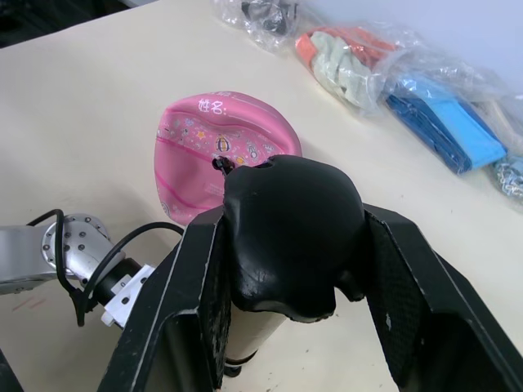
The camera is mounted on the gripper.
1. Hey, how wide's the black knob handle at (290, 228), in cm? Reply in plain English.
The real-world width of the black knob handle at (290, 228) is close to 3.3 cm.
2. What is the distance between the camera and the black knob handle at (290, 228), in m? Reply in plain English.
Relative to the camera, the black knob handle at (290, 228) sits at a depth of 0.075 m.
